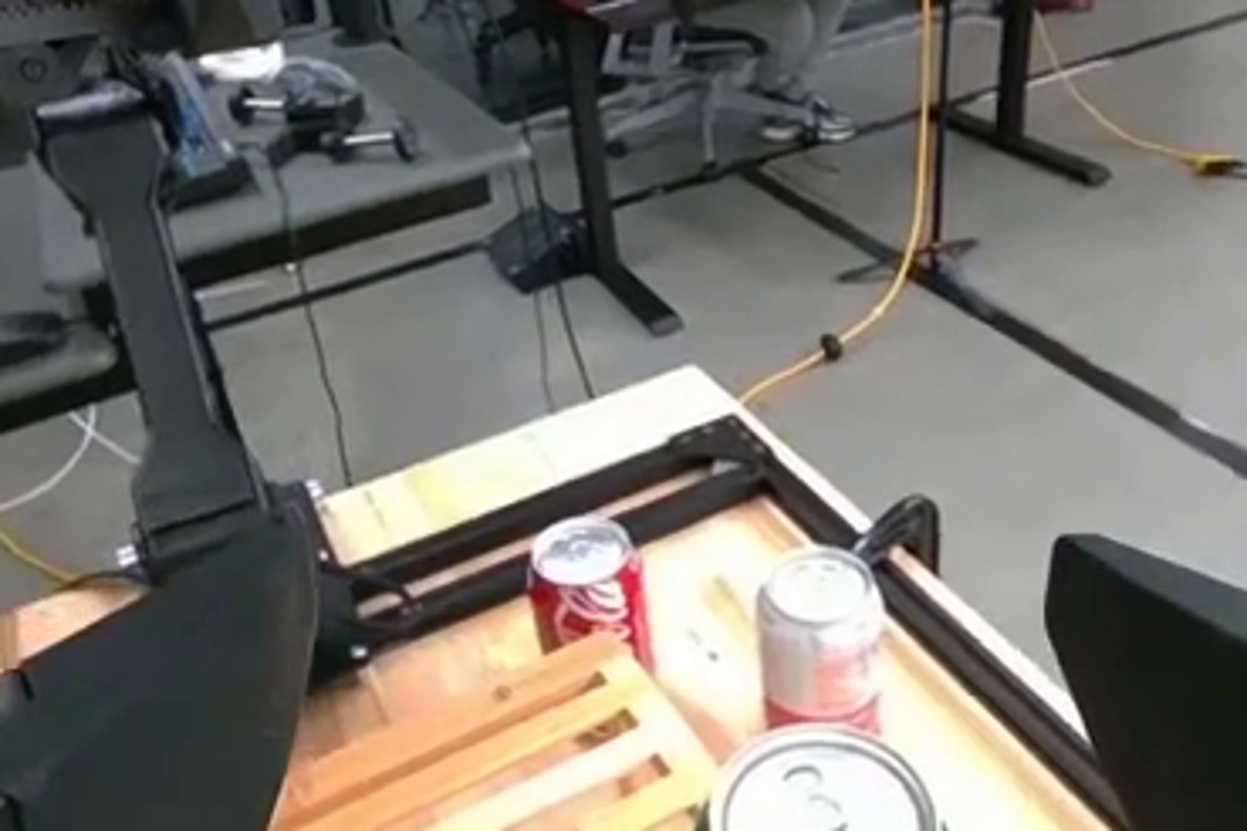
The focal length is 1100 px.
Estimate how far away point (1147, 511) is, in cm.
195.1
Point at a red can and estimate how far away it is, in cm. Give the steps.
Position in the image: (589, 569)
Endpoints: (528, 592), (643, 592)
Size in the image = 643 − 528 = 115 px
Real size ≈ 6.2 cm
Depth = focal length × real size / size in the image = 1100 × 6.2 / 115 = 59.3 cm
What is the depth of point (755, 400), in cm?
236.9
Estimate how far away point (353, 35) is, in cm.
137.3
